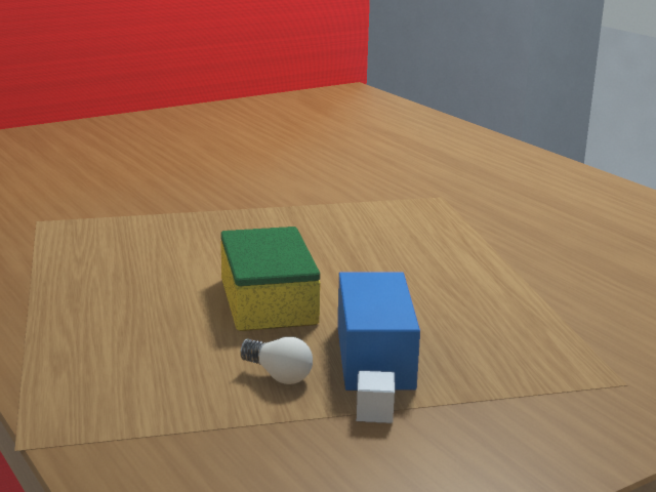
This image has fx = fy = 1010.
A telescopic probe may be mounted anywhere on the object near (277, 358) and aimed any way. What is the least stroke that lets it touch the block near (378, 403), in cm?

3.3

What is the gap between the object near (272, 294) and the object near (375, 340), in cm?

1.3

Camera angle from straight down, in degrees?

68

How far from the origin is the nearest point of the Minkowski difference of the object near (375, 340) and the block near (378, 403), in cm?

1.2

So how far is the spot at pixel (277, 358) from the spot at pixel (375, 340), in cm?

6.0

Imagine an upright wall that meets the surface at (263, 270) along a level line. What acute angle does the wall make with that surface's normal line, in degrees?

0

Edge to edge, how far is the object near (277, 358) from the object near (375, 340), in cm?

1.9

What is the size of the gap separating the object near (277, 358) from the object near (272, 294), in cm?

4.5

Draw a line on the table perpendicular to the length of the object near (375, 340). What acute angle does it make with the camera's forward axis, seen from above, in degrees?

87

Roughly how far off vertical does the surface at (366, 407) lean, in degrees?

0

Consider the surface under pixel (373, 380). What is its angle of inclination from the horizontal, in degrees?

0

